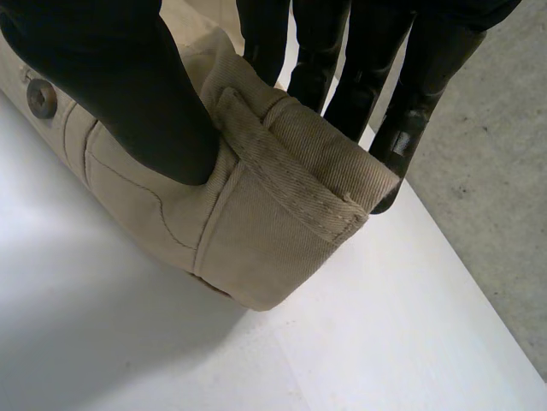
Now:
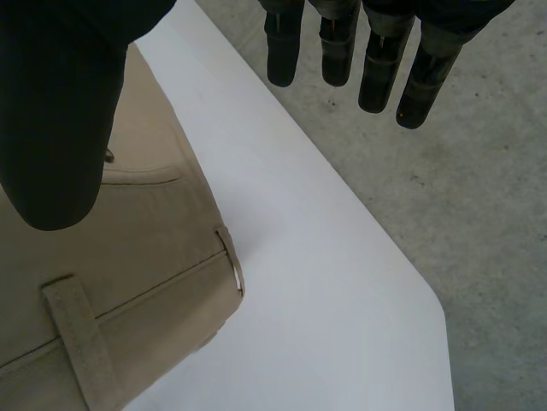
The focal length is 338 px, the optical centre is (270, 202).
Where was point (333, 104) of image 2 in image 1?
[464, 190]
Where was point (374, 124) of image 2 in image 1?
[509, 217]
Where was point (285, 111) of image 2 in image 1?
[412, 191]
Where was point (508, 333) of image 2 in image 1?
out of view
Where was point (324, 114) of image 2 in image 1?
[453, 199]
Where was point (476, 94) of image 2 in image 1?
out of view
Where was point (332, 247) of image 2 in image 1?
[458, 334]
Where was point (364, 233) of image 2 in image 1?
[488, 329]
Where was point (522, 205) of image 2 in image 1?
out of view
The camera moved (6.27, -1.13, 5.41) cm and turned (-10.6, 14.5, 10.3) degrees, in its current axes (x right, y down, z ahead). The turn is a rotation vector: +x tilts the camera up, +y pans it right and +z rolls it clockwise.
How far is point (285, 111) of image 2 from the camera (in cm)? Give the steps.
In image 1: (412, 191)
Lens distortion: small
Without the rotation = (412, 191) rotated by (10.6, -14.5, -10.3) degrees = (313, 113)
Shift in x = 313 - 285 = 28 px
Pixels from centre = 313 - 270 = 43 px
Depth = (focal length × move right - pixels from centre × move ahead) / shift = (338 × 6.27 - 43 × 5.41) / 28 = (2119.26 - 232.63) / 28 = 1886.63 / 28 = 67.4 cm
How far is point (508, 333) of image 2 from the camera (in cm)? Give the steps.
In image 1: out of view, so can't triangulate
Depth ≈ 64.1 cm
